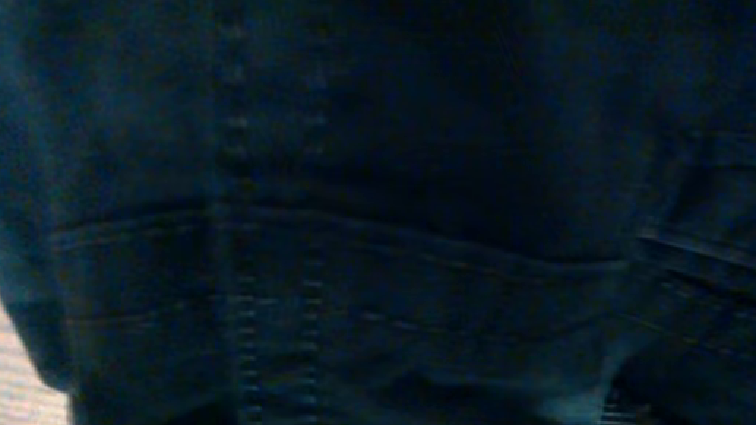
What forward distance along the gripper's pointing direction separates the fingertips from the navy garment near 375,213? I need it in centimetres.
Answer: 0.8 centimetres
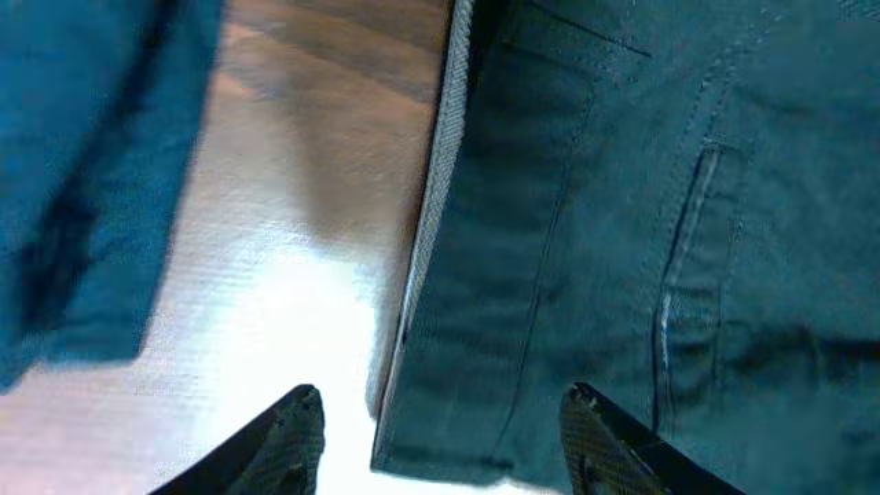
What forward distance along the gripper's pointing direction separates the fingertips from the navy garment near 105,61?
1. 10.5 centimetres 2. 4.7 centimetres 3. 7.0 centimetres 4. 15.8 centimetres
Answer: 2.
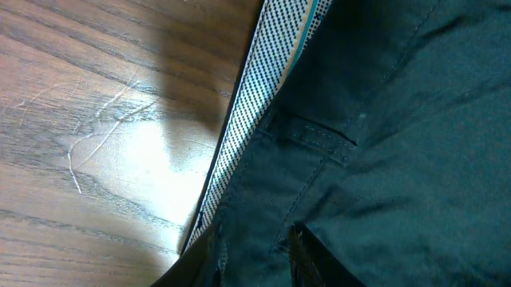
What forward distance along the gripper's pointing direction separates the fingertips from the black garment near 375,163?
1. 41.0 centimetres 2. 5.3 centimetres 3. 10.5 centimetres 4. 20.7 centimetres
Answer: 2.
